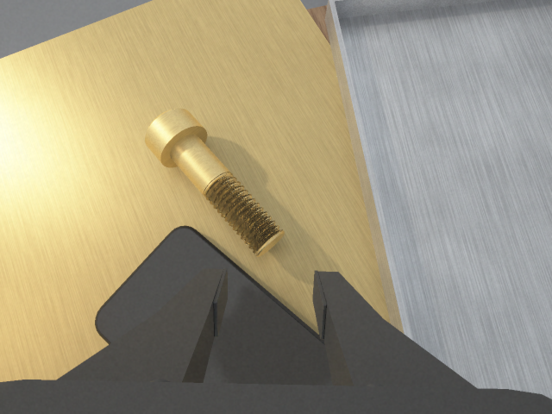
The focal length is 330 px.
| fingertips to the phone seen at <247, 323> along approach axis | 4 cm |
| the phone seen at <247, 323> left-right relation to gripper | left |
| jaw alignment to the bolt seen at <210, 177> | 3 cm left; 2 cm up |
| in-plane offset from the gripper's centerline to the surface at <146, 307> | 6 cm left; 4 cm down |
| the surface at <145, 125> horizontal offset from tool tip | 8 cm left |
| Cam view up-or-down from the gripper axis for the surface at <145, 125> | up |
